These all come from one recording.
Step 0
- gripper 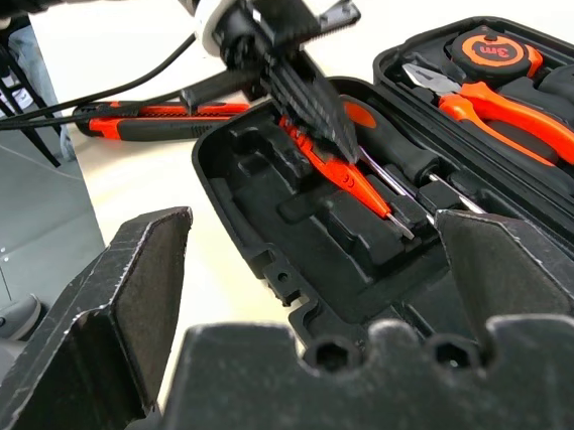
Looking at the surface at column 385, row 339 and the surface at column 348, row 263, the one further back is the surface at column 348, row 263.
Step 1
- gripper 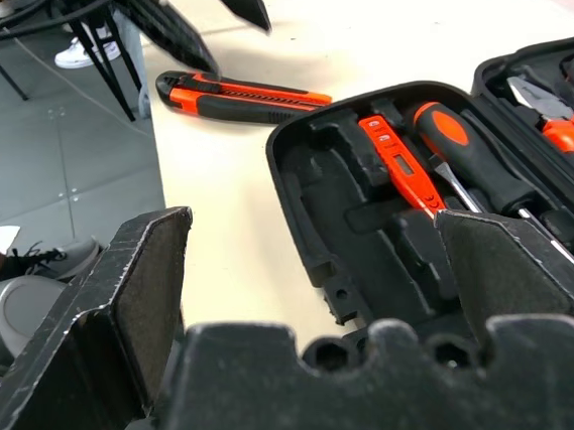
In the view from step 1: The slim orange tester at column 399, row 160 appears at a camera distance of 9 inches.
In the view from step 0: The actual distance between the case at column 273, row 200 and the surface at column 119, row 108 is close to 6 inches.
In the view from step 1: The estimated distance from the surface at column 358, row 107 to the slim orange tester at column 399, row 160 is 2 inches.
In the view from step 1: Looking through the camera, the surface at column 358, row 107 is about 10 inches away.
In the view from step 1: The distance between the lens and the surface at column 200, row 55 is 12 inches.
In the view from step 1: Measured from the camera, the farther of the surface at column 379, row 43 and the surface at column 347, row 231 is the surface at column 379, row 43.
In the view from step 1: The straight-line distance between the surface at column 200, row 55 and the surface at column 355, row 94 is 5 inches.
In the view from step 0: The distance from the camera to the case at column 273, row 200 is 10 inches.
